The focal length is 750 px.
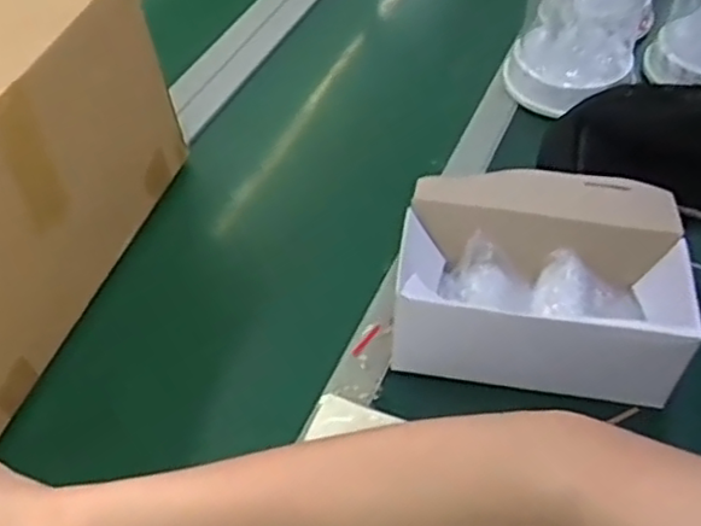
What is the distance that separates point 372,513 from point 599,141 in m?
0.558

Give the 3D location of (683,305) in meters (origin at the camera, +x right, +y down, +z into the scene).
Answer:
(0.254, 0.033, 0.582)

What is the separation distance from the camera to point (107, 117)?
0.716 meters

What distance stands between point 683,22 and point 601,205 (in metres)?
0.368

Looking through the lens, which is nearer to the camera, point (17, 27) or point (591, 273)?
point (17, 27)

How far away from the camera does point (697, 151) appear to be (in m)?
0.884

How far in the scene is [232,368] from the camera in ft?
2.382

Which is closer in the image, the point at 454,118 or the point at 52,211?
the point at 52,211

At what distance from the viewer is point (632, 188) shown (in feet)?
2.205

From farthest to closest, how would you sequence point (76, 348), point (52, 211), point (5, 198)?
point (76, 348), point (52, 211), point (5, 198)

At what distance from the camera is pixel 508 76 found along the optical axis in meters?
0.925

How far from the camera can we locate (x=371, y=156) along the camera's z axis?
0.907m

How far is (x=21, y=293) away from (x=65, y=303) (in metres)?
0.057

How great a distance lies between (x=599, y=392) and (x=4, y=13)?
23.63 inches

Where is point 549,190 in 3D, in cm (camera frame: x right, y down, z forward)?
(18.4, -6.8, 70.0)

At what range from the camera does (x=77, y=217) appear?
0.685m

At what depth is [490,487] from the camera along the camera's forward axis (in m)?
0.346

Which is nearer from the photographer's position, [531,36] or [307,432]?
[307,432]

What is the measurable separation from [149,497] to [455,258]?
39.9 centimetres

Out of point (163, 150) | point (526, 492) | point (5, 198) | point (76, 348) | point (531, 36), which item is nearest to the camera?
point (526, 492)

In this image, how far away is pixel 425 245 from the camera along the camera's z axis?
680 millimetres

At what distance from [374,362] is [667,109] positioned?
0.475 metres

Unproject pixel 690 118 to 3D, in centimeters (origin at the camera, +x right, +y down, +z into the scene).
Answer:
(38.8, -16.5, 86.8)
